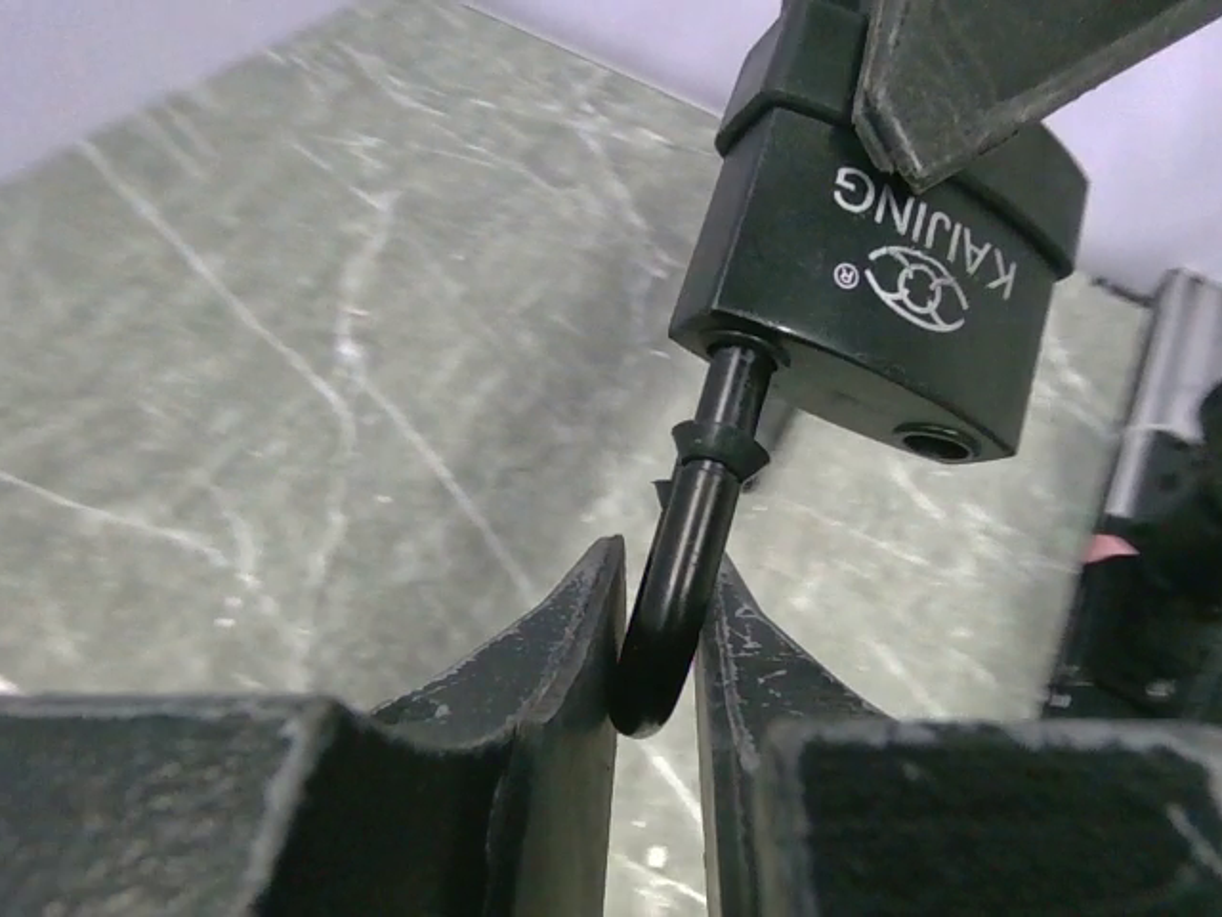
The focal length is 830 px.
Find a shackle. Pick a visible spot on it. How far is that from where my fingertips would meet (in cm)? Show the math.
Where the fingertips would meet: at (662, 560), depth ≈ 14.9 cm
Shackle: at (701, 507), depth ≈ 11.4 cm
Forward = object depth - fingertip depth = 11.4 - 14.9 = -3.5 cm
Right of the fingertips ≈ 0.7 cm
Down from the fingertips ≈ -1.1 cm
Straight-line distance = √(forward² + right² + down²) = √((-3.5)² + 0.7² + (-1.1)²) = 3.7 cm
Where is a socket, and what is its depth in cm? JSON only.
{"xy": [932, 444], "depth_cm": 12.8}
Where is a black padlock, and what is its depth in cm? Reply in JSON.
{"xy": [883, 268], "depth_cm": 10.9}
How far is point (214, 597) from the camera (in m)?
0.39
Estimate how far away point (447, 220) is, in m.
0.57
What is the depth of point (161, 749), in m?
0.03
